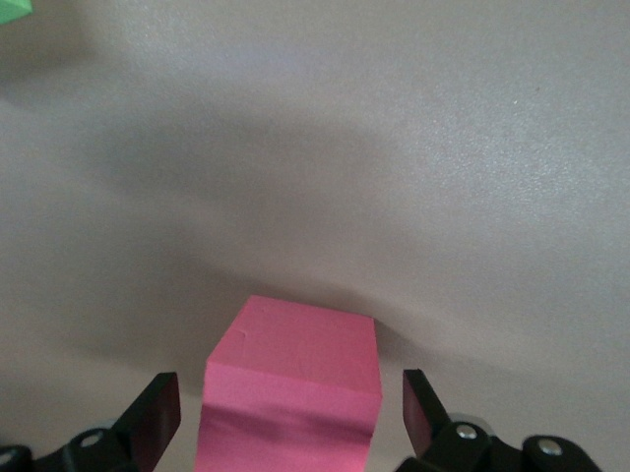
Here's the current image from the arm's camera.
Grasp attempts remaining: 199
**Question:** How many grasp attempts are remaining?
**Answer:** 199 grasp attempts

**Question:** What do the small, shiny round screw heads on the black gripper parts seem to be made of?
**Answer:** They seem to be made of metal.

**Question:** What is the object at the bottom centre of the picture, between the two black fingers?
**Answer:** It is a pink block.

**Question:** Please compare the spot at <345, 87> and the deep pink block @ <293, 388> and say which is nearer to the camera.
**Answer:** deep pink block @ <293, 388>

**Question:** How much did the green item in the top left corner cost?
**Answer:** Can't tell from the photo.

